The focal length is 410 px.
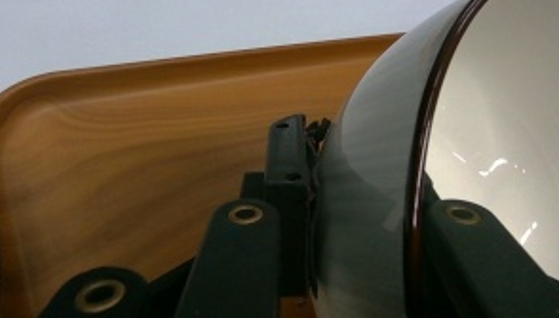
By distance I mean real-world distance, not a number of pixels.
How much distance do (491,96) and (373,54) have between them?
0.097 m

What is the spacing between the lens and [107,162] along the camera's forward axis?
164 mm

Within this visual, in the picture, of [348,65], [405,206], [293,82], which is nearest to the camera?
[405,206]

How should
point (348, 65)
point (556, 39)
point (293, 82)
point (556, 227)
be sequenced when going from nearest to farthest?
point (556, 39)
point (556, 227)
point (293, 82)
point (348, 65)

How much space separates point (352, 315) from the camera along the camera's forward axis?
0.264ft

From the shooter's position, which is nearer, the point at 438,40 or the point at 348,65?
the point at 438,40

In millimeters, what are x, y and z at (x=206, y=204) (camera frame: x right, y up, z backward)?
(-29, -18, -170)

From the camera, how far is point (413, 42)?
0.092 meters

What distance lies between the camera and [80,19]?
0.194 meters

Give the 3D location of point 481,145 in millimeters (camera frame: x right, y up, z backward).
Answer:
(87, 6, -175)

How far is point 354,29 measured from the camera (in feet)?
0.864

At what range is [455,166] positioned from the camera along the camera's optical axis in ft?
0.575

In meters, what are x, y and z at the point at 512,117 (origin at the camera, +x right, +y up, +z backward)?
(0.098, 0.018, -0.170)

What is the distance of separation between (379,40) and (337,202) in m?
0.187

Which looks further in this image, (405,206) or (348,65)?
(348,65)

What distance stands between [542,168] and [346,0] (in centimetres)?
16.7

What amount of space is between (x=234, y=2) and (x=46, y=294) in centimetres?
17.4

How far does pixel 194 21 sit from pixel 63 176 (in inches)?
4.22

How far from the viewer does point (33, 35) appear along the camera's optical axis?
0.596 feet

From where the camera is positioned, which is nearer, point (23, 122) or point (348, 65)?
point (23, 122)

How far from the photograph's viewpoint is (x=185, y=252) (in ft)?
0.518

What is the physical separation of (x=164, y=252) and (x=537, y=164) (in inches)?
6.18

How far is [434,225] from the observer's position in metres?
0.071
